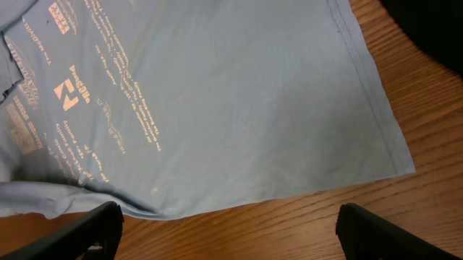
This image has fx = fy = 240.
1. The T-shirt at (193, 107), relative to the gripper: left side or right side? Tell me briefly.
I'm going with left.
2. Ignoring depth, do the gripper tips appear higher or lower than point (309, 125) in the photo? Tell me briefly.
The gripper tips are lower in the photo.
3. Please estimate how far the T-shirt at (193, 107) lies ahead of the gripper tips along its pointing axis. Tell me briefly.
Roughly 19.3 cm.
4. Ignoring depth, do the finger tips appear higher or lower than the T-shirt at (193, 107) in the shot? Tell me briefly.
The finger tips are lower in the shot.
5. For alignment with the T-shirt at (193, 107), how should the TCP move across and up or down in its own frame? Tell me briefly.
Shift 4.4 cm left and 2.1 cm down.
